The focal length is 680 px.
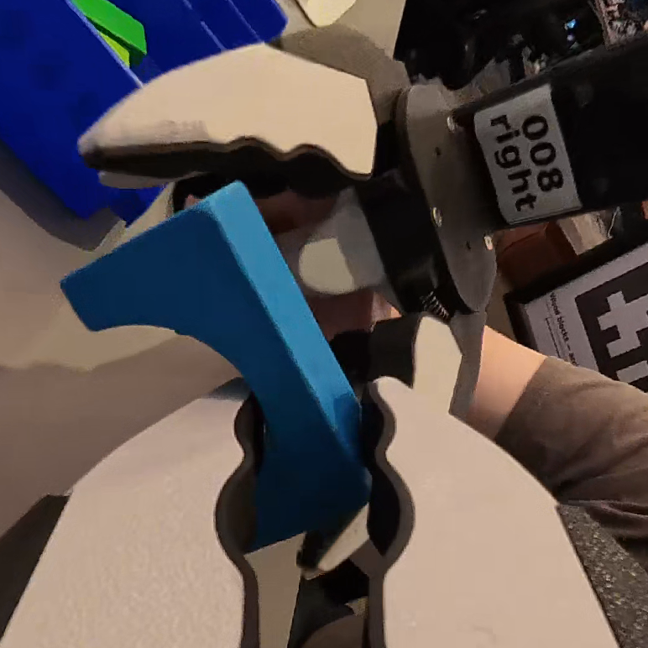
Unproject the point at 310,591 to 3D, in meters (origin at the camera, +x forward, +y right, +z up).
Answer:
(0.612, -0.011, -0.261)

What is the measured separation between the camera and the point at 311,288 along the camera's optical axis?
0.22 meters

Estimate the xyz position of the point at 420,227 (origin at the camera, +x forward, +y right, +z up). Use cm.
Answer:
(20.7, 2.9, 2.5)

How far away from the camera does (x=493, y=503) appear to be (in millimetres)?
93

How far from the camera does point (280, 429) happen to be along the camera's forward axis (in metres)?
0.12

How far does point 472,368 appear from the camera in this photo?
217mm

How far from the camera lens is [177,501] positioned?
9.1 cm

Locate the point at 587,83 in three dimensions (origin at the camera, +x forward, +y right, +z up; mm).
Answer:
(208, 76, 65)

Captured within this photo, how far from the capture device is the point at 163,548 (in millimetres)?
82

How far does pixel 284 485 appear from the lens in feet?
0.40

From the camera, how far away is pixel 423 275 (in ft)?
0.68

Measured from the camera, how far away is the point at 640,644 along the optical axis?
0.230 ft
